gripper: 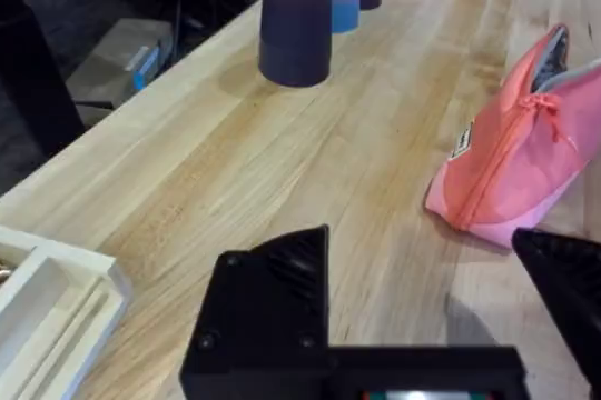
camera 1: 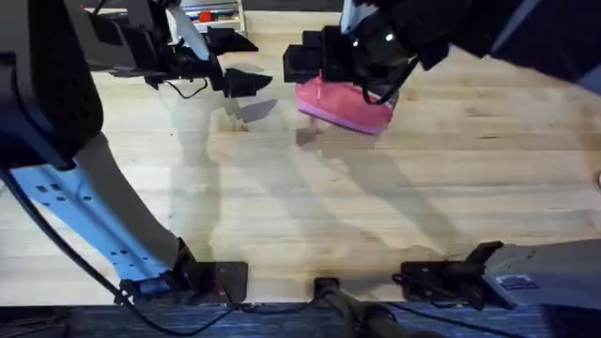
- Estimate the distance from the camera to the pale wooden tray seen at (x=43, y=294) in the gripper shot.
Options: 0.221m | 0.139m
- 0.221m
